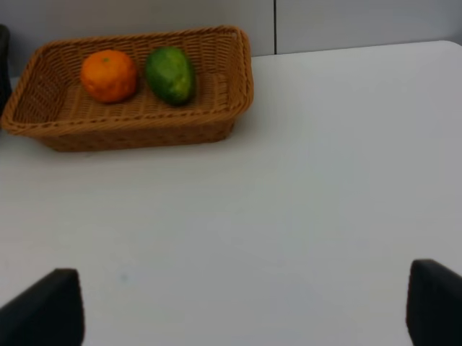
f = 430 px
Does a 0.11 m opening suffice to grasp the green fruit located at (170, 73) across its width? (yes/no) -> yes
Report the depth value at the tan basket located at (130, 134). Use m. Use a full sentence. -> The tan basket located at (130, 134) sits 0.502 m from the camera.
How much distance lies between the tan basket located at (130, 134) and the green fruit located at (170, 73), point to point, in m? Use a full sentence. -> Taking depth into account, the tan basket located at (130, 134) and the green fruit located at (170, 73) are 0.106 m apart.
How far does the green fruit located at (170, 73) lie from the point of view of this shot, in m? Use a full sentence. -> The green fruit located at (170, 73) is at a depth of 0.556 m.
